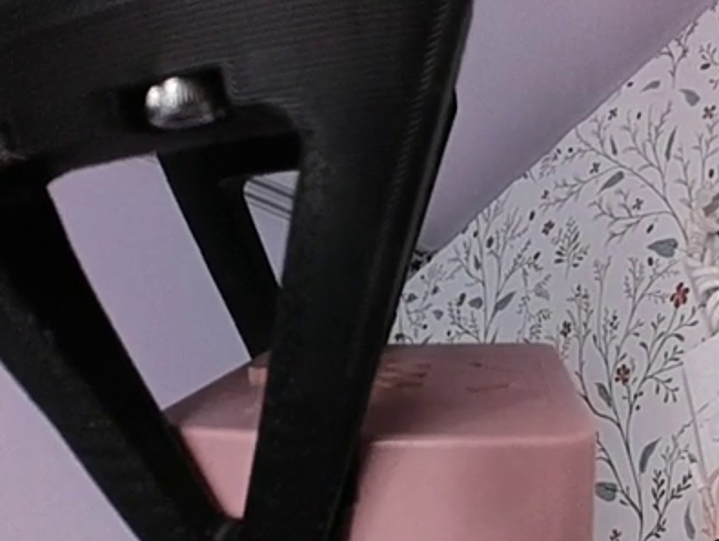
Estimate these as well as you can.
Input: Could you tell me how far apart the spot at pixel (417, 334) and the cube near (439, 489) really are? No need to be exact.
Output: 72 centimetres.
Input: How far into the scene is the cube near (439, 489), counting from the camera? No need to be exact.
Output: 7 centimetres.
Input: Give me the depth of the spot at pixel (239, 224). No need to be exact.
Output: 13 centimetres.
